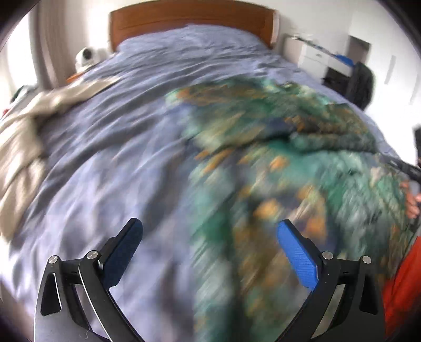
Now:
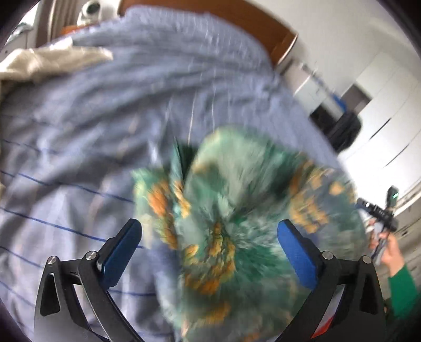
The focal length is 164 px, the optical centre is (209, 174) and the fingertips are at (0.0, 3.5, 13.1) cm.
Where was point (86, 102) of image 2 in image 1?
[106, 108]
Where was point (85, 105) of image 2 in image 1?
[106, 110]
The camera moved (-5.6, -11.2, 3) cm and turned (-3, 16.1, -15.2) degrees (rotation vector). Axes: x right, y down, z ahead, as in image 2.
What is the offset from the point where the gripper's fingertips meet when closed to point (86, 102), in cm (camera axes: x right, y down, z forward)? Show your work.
In image 1: (106, 108)
Lens distortion: too large to triangulate
Depth by eye ≈ 18.0 cm
Right of the camera ≈ -19.0 cm
Down from the camera ≈ -11.2 cm
Offset = (right, down, depth) - fingertips = (-19.0, -11.2, 18.0) - (0.0, 3.5, 13.1) = (-19.0, -14.7, 4.9) cm
Between the fingers? no
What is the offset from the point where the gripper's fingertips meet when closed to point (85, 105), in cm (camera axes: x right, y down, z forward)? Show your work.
In image 1: (106, 110)
Lens distortion: too large to triangulate
Depth by eye ≈ 17.7 cm
Right of the camera ≈ -18.8 cm
Down from the camera ≈ -10.6 cm
Offset = (right, down, depth) - fingertips = (-18.8, -10.6, 17.7) - (0.0, 3.5, 13.1) = (-18.8, -14.1, 4.6) cm
Between the fingers? no
